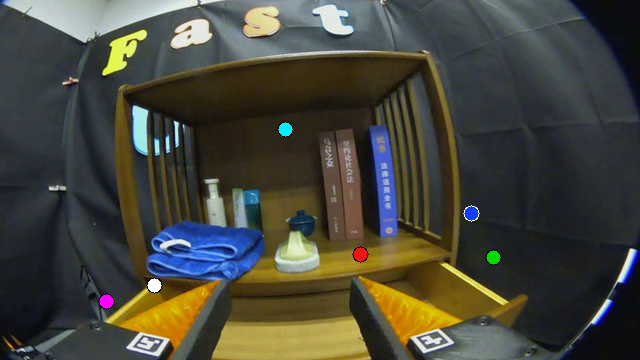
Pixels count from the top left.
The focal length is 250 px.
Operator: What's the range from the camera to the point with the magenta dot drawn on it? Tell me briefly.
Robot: About 822 mm.
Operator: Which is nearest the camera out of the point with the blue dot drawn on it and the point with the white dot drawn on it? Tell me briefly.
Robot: That would be the point with the white dot drawn on it.
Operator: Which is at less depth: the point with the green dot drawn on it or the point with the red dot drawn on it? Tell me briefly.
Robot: The point with the red dot drawn on it is closer.
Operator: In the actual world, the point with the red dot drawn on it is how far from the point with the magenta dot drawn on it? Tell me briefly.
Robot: That's roughly 1439 mm.
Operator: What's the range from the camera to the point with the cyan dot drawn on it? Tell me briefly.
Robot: Maybe 676 mm.
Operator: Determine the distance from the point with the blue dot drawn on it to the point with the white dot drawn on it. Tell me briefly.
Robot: Around 1056 mm, point to point.
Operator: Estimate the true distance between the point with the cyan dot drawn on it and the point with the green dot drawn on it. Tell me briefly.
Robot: About 933 mm apart.
